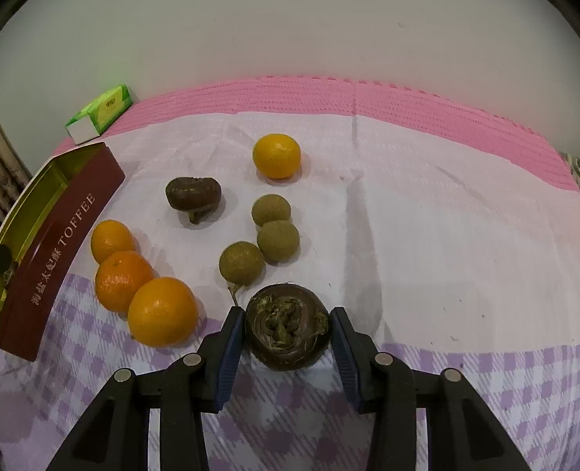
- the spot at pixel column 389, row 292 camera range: 5.2 inches.
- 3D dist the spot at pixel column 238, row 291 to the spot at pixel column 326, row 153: 5.7 inches.
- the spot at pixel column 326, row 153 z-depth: 8.3 inches.
